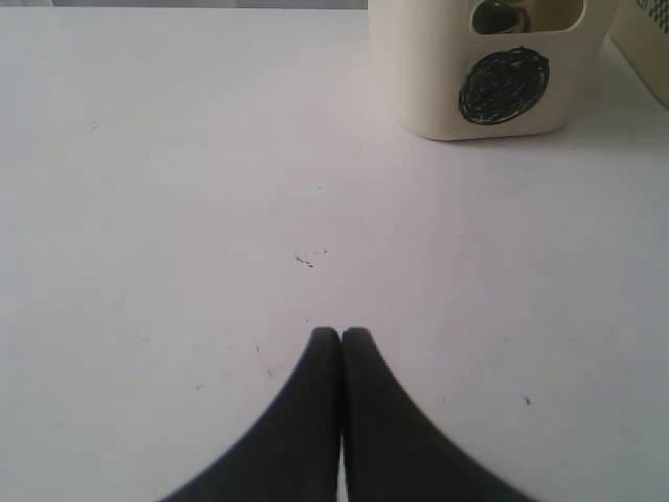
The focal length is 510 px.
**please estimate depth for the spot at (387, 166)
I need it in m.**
Estimated at 0.413 m.

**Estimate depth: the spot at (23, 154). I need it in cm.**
Maybe 42.7 cm.

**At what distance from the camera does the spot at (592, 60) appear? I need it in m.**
0.395 m or so.

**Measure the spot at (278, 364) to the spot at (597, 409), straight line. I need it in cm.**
Roughly 16.2 cm.

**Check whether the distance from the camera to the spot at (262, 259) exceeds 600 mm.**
No.

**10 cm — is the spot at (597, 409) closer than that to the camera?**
No.

